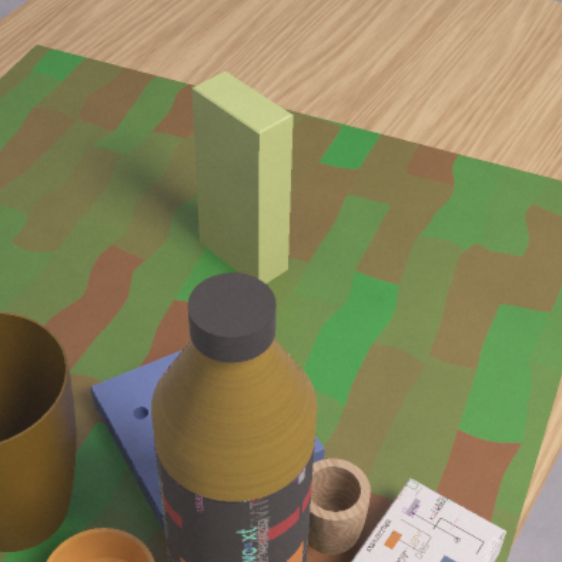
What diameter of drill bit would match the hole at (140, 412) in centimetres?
0.8 centimeters
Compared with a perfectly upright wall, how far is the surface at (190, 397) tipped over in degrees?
27°
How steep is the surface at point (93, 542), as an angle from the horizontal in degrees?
86°
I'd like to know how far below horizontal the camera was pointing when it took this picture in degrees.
46°
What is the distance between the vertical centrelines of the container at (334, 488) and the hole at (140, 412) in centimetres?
11.1 centimeters
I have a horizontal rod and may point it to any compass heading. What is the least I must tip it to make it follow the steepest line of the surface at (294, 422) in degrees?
63°
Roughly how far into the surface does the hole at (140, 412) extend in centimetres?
0.7 centimeters
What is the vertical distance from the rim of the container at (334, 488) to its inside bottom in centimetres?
3.0 centimeters
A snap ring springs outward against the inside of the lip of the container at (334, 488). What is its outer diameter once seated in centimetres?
2.4 centimeters
